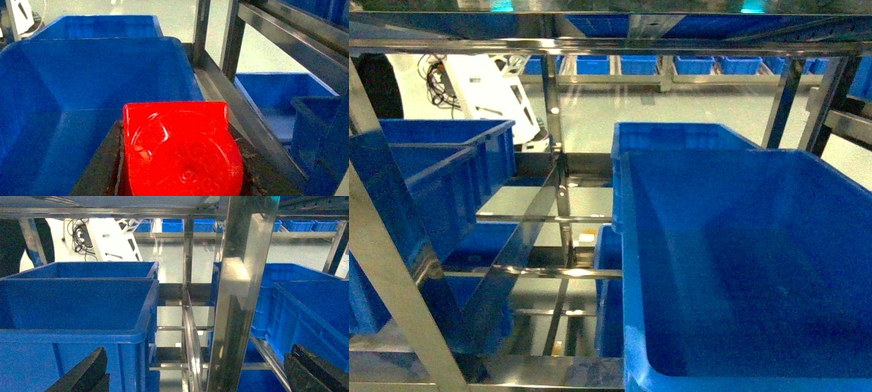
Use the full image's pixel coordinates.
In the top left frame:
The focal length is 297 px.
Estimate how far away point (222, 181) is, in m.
0.068
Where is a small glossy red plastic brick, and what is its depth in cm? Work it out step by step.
Pixel: (178, 166)
Edges: (126, 165), (242, 164)
Apparent span = sqrt((242 - 126)^2 + (165 - 164)^2) = 116 px
Actual span: about 2.8 cm
Distance from the camera = focal length * actual span / apparent span = 297 * 2.8 / 116 = 7.2 cm
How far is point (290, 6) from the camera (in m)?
0.733
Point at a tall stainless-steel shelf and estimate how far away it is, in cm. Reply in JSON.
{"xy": [241, 12], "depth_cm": 93.5}
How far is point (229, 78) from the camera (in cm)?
100.3
